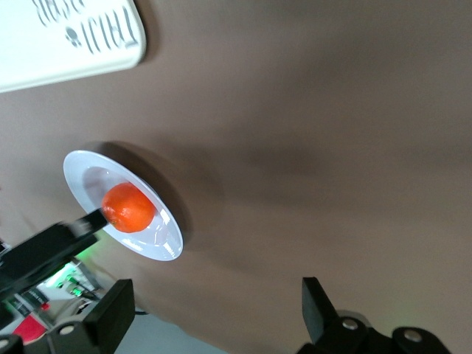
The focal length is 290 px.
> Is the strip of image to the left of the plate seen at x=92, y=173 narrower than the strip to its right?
yes
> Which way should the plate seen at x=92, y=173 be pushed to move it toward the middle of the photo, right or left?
right
